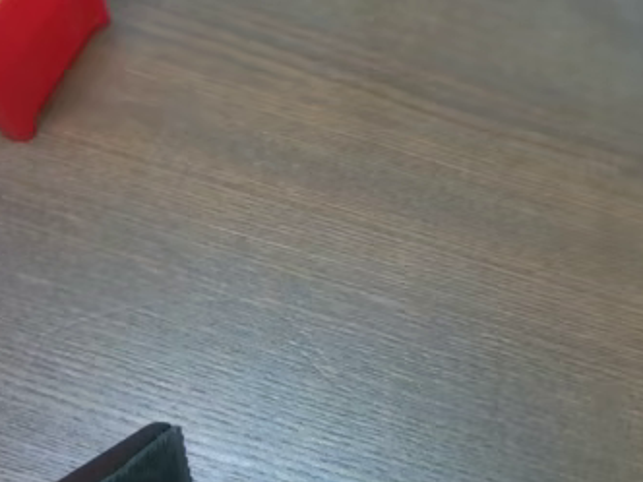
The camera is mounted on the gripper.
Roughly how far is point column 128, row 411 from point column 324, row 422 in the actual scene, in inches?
2.7 in.

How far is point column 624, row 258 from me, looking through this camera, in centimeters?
27.9 cm.

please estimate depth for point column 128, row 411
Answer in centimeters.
24.3 cm.

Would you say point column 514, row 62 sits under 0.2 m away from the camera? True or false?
False.

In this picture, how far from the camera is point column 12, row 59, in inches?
10.8 in.

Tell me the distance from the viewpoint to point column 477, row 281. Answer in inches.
10.7 in.

